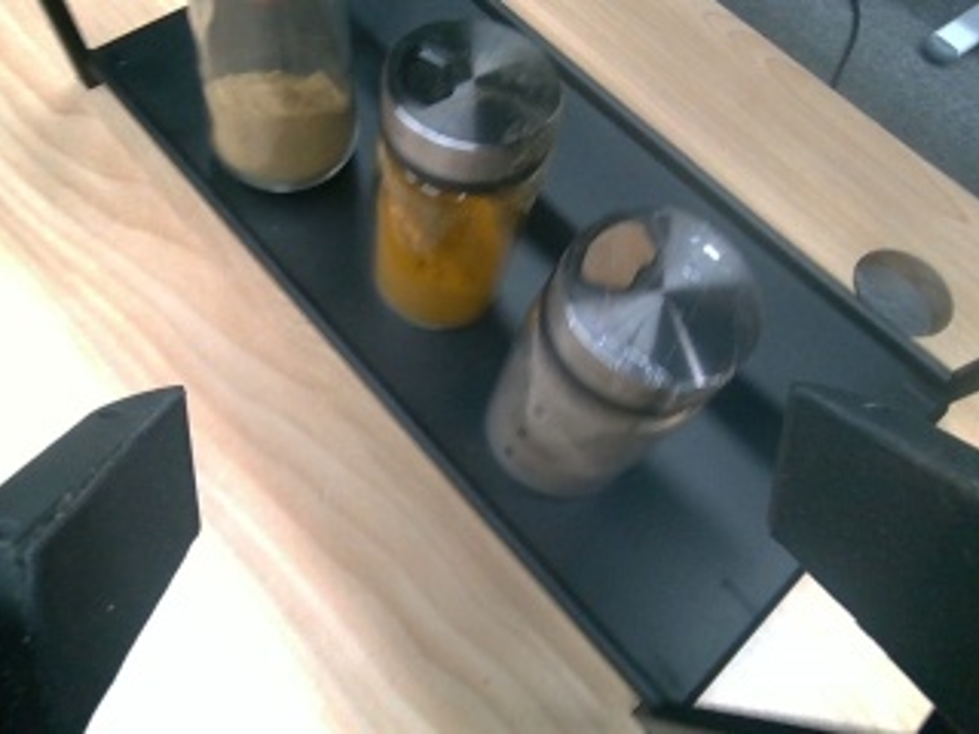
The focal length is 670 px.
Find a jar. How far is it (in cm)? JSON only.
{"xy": [469, 77], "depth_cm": 20.2}
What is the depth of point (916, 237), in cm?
34.6
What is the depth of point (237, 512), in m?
0.260
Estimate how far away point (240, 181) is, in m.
0.308
